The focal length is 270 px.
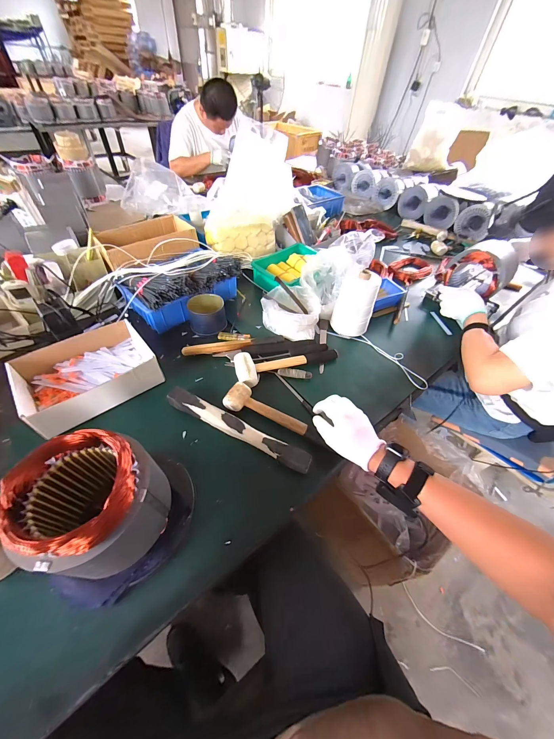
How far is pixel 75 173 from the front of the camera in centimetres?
121.0

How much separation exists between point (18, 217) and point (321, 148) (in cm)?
213.4

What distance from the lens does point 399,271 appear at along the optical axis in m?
1.029

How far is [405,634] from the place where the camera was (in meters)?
0.944

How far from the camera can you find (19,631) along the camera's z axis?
0.347 m

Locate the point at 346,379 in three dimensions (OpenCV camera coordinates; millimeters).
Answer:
(172, 24, 660)

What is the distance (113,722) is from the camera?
47.7 centimetres

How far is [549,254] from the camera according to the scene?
65.2 cm

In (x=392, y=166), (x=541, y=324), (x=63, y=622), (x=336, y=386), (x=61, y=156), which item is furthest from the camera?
(x=392, y=166)

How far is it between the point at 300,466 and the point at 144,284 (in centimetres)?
59.9

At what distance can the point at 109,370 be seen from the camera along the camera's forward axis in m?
0.605

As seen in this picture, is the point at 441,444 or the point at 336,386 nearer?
the point at 336,386

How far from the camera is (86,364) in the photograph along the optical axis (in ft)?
1.990

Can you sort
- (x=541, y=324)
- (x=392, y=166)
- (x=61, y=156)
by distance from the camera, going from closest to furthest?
(x=541, y=324) → (x=61, y=156) → (x=392, y=166)

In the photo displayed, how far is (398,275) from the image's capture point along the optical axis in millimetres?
1023

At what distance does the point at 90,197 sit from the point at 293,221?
1.054 m

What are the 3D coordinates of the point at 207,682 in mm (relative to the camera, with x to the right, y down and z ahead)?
(-199, 894, 767)

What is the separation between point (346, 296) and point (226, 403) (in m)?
0.419

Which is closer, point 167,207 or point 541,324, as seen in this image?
point 541,324

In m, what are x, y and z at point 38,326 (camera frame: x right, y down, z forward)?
(-0.627, -0.114, 0.706)

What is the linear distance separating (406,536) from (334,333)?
585 millimetres

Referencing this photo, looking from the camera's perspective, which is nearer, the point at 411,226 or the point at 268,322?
the point at 268,322

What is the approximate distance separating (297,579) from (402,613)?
0.730 metres
